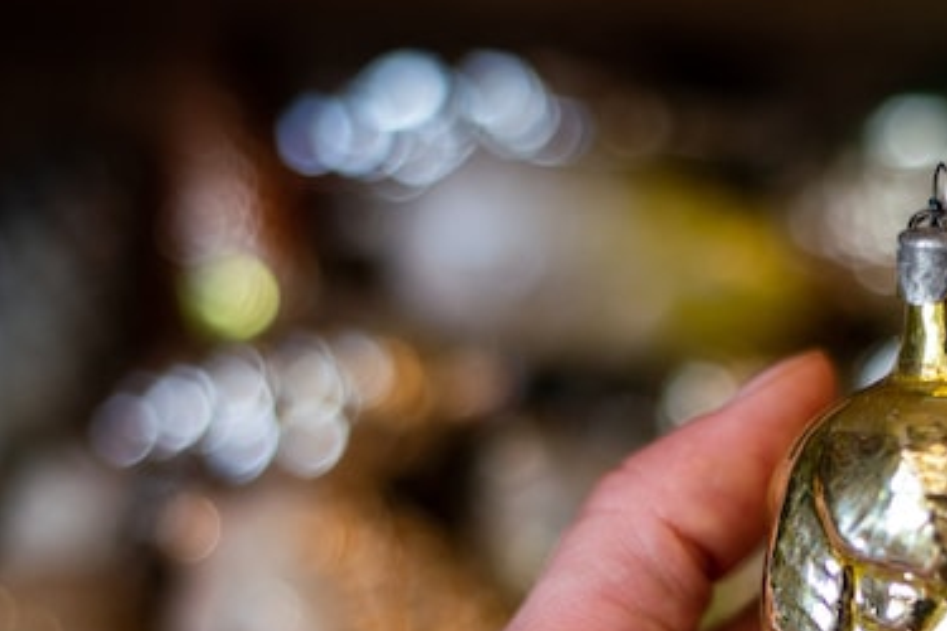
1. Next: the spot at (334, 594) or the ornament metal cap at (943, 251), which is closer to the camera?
the ornament metal cap at (943, 251)
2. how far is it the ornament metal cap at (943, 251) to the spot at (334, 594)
161 millimetres
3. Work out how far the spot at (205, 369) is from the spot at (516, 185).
61 millimetres
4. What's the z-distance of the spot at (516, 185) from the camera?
446 millimetres
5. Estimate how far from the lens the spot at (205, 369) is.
453 millimetres
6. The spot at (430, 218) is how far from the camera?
448 millimetres
